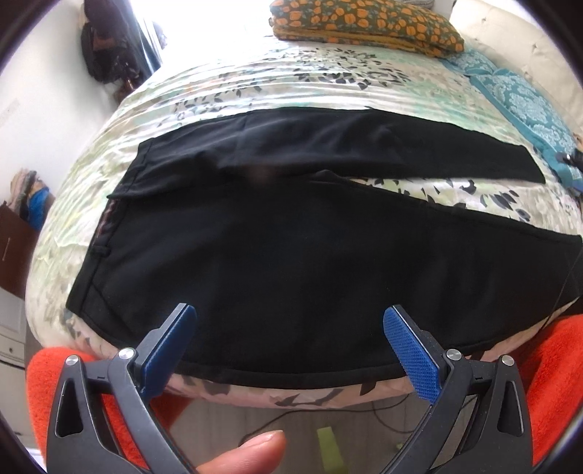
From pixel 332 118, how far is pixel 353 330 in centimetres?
32.4

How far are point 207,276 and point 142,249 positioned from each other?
100 millimetres

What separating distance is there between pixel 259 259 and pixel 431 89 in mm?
693

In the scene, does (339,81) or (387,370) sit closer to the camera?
(387,370)

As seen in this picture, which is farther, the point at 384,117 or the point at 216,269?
the point at 384,117

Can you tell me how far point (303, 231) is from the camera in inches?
8.50

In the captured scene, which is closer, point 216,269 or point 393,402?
point 216,269

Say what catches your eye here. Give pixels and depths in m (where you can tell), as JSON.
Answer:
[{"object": "cable", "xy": [328, 411]}, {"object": "floral bedspread", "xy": [255, 84], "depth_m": 0.443}]

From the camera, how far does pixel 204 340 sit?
0.555 ft

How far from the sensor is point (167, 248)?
21.6 centimetres

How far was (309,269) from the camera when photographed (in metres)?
0.199

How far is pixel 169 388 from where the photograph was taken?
6.66 inches

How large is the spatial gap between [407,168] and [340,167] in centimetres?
9.9

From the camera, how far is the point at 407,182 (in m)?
0.256

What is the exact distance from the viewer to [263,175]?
0.240 m

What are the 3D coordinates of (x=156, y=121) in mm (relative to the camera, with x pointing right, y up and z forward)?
(-319, 290, 419)

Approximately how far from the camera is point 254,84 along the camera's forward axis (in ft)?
1.445

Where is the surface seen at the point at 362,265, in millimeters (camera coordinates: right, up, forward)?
(68, -22, 201)
